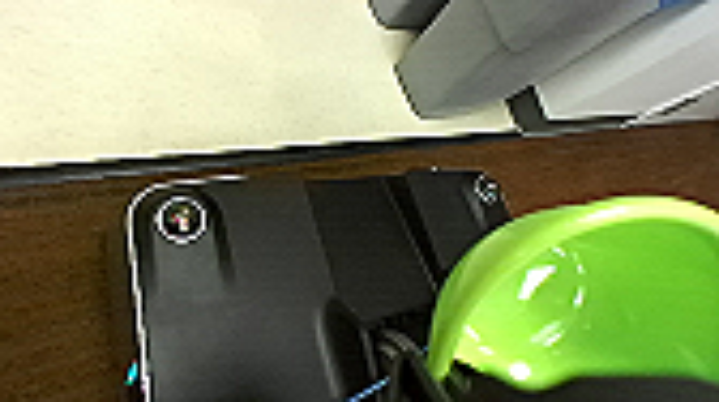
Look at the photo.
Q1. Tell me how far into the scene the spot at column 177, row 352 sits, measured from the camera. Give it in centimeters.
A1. About 40.8 cm from the camera.

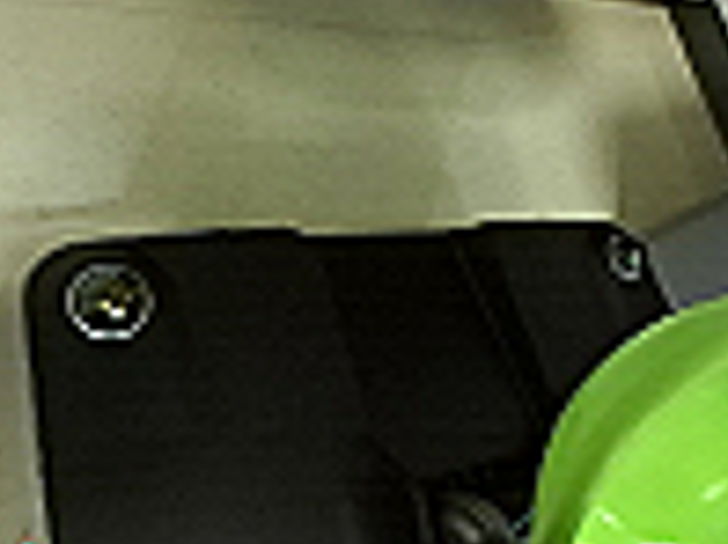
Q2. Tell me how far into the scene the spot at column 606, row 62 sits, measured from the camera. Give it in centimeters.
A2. About 138.0 cm from the camera.

